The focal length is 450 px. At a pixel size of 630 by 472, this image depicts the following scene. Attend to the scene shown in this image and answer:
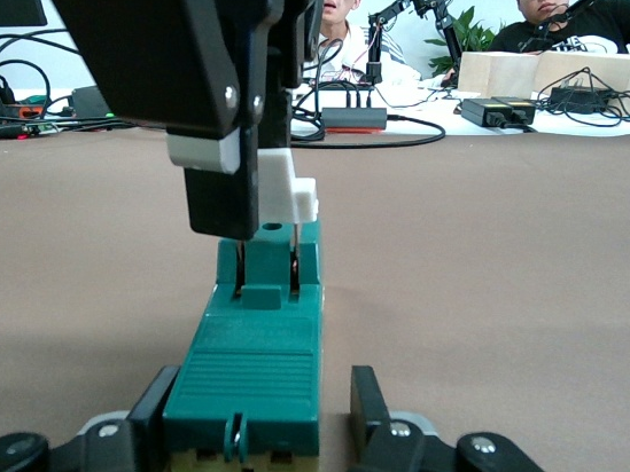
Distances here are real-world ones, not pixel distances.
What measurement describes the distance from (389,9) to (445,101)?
1.348 feet

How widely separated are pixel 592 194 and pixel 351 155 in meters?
0.234

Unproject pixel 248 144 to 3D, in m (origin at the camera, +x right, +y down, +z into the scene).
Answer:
(-0.020, -0.028, 0.135)

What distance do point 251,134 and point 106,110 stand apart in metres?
0.636

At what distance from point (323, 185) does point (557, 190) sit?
0.202 m

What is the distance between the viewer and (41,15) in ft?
2.325

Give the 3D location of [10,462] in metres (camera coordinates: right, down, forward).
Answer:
(-0.068, 0.051, 0.096)

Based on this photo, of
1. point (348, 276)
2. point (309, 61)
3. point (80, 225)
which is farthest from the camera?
point (80, 225)

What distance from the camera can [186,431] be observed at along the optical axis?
12.3 centimetres

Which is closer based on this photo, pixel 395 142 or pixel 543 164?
pixel 543 164

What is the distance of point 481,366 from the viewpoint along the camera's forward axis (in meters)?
0.183

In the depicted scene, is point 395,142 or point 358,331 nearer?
point 358,331

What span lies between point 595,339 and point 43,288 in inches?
10.87

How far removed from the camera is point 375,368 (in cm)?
18.1

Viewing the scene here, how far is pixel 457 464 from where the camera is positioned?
0.347 ft

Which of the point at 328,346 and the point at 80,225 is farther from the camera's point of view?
the point at 80,225

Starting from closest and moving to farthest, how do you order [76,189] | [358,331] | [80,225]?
[358,331] < [80,225] < [76,189]

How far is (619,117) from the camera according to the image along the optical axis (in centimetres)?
74.1

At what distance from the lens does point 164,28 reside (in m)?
0.097

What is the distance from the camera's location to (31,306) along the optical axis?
0.725 ft

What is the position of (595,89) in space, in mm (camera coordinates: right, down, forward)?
(501, -262, 806)

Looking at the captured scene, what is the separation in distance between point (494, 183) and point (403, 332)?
0.253 m

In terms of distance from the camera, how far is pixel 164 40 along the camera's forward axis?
0.099 m
